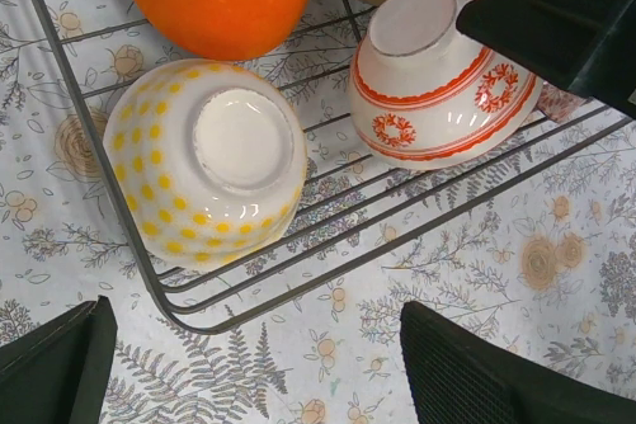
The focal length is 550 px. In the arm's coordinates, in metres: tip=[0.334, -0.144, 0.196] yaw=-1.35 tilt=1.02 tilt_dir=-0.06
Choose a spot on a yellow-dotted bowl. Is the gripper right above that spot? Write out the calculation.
Yellow-dotted bowl: at (205, 136)
Spot straight below the gripper: (126, 294)
Gap right in the image ≈ 0.021 m
Gap up in the image ≈ 0.076 m
Image right, in the arm's axes = (cos(yaw), sin(yaw)) = (cos(-1.35), sin(-1.35)) = (0.219, -0.976)
Image up, in the arm's axes = (-sin(yaw), cos(yaw)) = (0.976, 0.219)
Move = gap right × image right + gap up × image up = 0.021 × (0.219, -0.976) + 0.076 × (0.976, 0.219) = (0.079, -0.004) m
New position = tip + move = (0.334, -0.144) + (0.079, -0.004) = (0.413, -0.148) m
Length of the move = √(0.079² + (-0.004)²) = 0.079 m
Lined up (within 0.02 m)? 0.079 ≥ 0.02, so no
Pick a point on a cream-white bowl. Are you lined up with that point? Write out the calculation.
Cream-white bowl: at (443, 98)
Spot straight below the gripper: (126, 294)
Gap right in the image ≈ 0.142 m
Gap up in the image ≈ 0.103 m
Image right, in the arm's axes = (cos(yaw), sin(yaw)) = (cos(-1.35), sin(-1.35)) = (0.219, -0.976)
Image up, in the arm's axes = (-sin(yaw), cos(yaw)) = (0.976, 0.219)
Move = gap right × image right + gap up × image up = 0.142 × (0.219, -0.976) + 0.103 × (0.976, 0.219) = (0.132, -0.116) m
New position = tip + move = (0.334, -0.144) + (0.132, -0.116) = (0.466, -0.260) m
Length of the move = √(0.132² + (-0.116)²) = 0.176 m
Lined up (within 0.02 m)? 0.176 ≥ 0.02, so no
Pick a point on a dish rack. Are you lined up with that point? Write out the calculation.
Dish rack: at (331, 222)
Spot straight below the gripper: (126, 294)
Gap right in the image ≈ 0.138 m
Gap up in the image ≈ 0.048 m
Image right, in the arm's axes = (cos(yaw), sin(yaw)) = (cos(-1.35), sin(-1.35)) = (0.219, -0.976)
Image up, in the arm's axes = (-sin(yaw), cos(yaw)) = (0.976, 0.219)
Move = gap right × image right + gap up × image up = 0.138 × (0.219, -0.976) + 0.048 × (0.976, 0.219) = (0.077, -0.124) m
New position = tip + move = (0.334, -0.144) + (0.077, -0.124) = (0.411, -0.268) m
Length of the move = √(0.077² + (-0.124)²) = 0.146 m
Lined up (within 0.02 m)? 0.146 ≥ 0.02, so no
